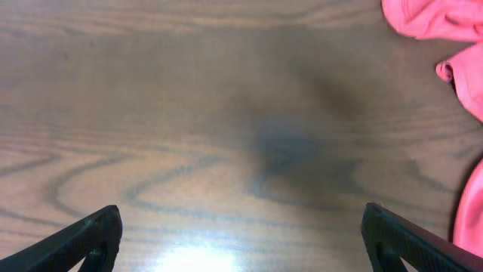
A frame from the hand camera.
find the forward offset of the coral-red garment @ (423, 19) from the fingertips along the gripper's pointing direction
About 24.3 cm
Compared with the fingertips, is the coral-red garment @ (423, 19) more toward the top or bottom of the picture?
Top
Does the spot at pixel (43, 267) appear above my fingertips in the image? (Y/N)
N
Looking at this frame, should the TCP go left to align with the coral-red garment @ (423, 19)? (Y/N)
N
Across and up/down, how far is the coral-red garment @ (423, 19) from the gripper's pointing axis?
21.4 cm to the right, 7.6 cm up
